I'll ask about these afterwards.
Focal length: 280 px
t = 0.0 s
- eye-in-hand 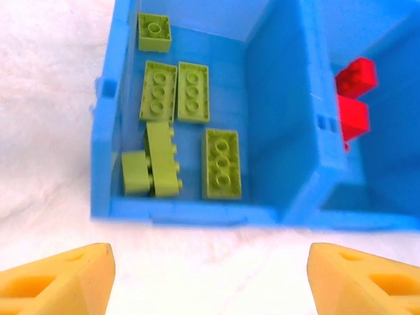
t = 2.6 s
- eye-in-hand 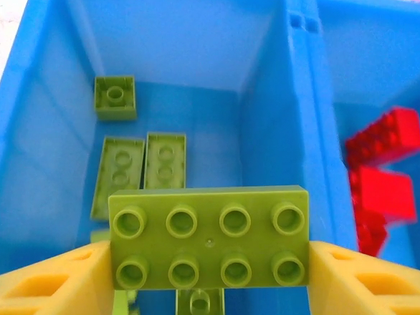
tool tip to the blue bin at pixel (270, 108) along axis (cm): 10
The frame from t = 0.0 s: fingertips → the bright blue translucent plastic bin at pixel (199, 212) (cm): 12
